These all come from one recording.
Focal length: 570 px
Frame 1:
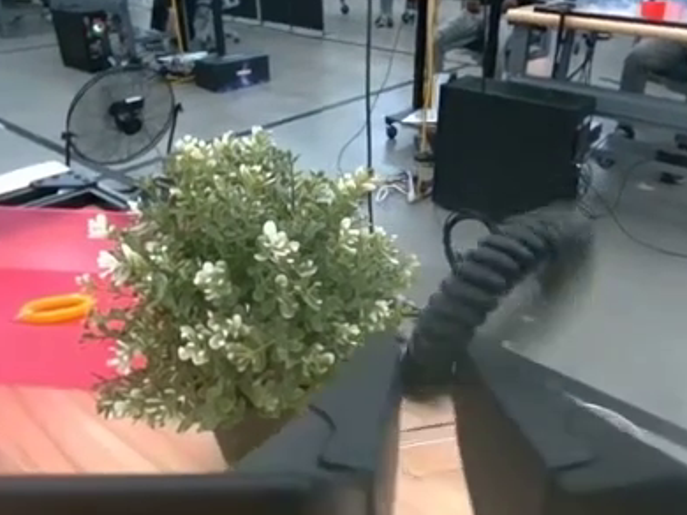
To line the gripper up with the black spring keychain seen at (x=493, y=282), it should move 1.0 centimetres to the right and 1.8 centimetres up.
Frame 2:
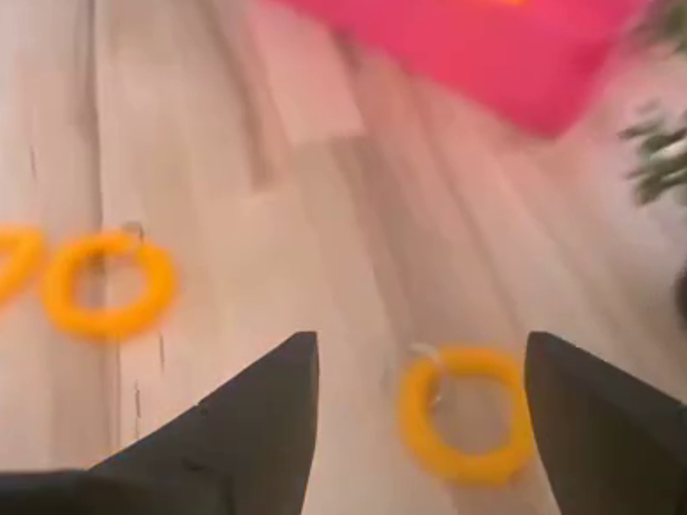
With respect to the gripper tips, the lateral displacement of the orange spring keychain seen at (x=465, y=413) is 2.3 centimetres to the right.
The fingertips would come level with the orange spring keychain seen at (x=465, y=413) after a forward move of 8.1 centimetres.
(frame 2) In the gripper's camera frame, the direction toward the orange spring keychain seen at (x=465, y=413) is down.
